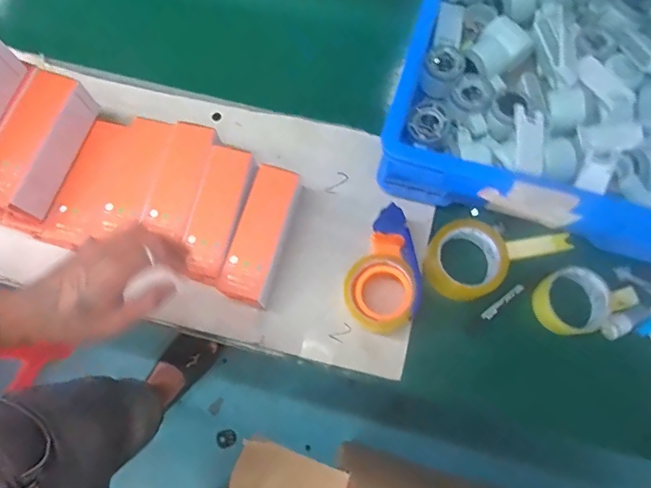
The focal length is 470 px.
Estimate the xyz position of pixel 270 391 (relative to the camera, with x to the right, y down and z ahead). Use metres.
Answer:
(-0.153, 0.412, 1.327)

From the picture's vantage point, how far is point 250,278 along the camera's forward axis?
1.935 ft

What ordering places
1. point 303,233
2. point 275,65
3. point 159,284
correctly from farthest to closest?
point 275,65
point 303,233
point 159,284

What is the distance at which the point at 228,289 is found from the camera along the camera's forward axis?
590 millimetres

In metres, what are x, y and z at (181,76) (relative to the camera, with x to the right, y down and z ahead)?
(-0.289, -0.335, 0.952)

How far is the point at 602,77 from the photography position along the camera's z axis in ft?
2.189

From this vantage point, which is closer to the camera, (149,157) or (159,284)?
(159,284)

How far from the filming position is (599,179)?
62.7 centimetres

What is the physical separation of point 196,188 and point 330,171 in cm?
19.1

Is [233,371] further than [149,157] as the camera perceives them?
Yes

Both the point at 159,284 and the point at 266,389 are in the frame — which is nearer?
the point at 159,284

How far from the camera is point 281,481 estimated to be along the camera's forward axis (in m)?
0.693

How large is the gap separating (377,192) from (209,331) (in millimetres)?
299

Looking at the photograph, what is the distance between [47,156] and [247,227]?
10.16 inches

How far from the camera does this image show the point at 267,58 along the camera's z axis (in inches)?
39.68

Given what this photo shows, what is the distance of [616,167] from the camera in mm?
639

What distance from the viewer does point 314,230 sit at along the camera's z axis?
2.202 feet

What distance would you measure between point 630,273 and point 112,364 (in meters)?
1.221

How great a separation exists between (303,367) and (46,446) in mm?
839

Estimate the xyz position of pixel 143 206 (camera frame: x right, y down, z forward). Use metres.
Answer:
(-0.237, -0.049, 0.619)

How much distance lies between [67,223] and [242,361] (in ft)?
2.697

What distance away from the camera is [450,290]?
63.7cm

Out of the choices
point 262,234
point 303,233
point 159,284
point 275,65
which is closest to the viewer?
point 159,284
